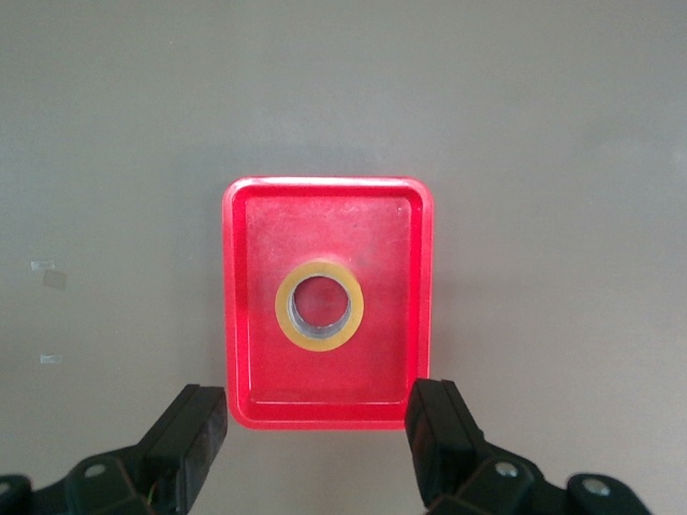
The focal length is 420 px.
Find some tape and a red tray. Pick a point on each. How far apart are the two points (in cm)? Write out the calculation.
Tape: at (318, 338), depth ≈ 52.0 cm
Red tray: at (327, 254), depth ≈ 55.4 cm
Difference in the image plane ≈ 10.5 cm
Depth difference = 55.4 - 52.0 = 3.4 cm
Straight-line distance = sqrt(difference in the image plane^2 + depth difference^2) = sqrt(10.5^2 + 3.4^2) = 11.0 cm
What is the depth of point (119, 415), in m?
0.581
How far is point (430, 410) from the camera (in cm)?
16.7
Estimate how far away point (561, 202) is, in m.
0.545
